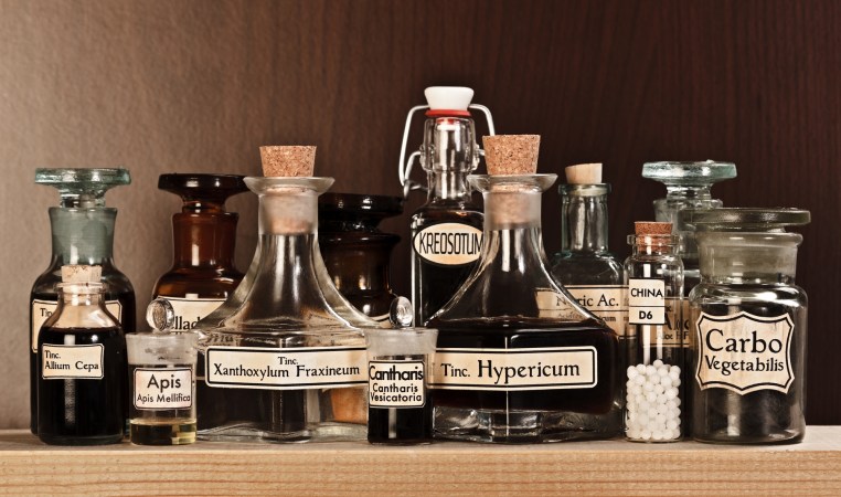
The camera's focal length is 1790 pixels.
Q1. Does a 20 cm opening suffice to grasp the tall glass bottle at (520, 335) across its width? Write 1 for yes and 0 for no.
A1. 1

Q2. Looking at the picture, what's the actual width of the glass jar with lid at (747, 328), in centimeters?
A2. 6.2 cm, roughly.

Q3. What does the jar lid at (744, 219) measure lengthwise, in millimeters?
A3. close to 72 mm

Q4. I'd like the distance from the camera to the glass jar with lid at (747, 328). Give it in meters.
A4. I'd say 0.983 m.

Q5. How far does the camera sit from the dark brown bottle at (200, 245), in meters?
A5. It's 1.079 m away.

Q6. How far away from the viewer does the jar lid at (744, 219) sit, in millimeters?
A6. The depth is 1002 mm.

